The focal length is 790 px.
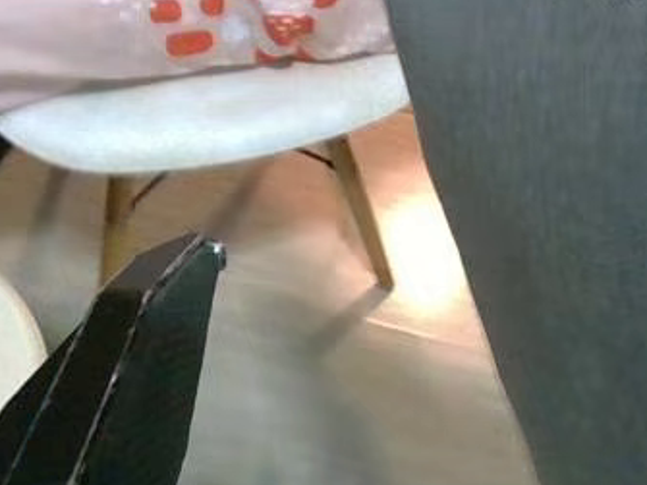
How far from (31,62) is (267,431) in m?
0.481

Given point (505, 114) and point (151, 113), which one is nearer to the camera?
point (505, 114)

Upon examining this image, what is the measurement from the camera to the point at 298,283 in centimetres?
102.7

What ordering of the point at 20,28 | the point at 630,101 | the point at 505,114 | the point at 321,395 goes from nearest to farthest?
the point at 630,101
the point at 505,114
the point at 20,28
the point at 321,395

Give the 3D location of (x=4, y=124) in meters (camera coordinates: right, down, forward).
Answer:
(-0.247, -0.093, 0.637)

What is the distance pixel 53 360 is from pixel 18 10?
55.8 centimetres

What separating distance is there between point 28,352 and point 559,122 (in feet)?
0.941

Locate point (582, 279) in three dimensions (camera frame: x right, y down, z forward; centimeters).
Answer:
(6.9, 1.0, 20.8)

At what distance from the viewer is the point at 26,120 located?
62.9cm

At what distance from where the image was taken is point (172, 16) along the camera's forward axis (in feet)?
1.985

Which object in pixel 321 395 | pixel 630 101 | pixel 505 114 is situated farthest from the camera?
pixel 321 395

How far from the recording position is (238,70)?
2.178 ft

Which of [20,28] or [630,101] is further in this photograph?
[20,28]

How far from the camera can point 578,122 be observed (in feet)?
0.657

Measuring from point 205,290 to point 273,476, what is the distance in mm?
807

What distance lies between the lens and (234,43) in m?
0.631

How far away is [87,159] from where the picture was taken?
63.8 centimetres

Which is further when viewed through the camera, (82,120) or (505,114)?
(82,120)

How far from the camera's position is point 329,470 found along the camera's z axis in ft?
2.898

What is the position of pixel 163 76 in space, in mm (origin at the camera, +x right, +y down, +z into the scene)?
(-130, -136, 649)

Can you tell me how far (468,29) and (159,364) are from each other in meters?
0.176

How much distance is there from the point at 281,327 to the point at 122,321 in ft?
2.951

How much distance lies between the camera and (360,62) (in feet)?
2.211
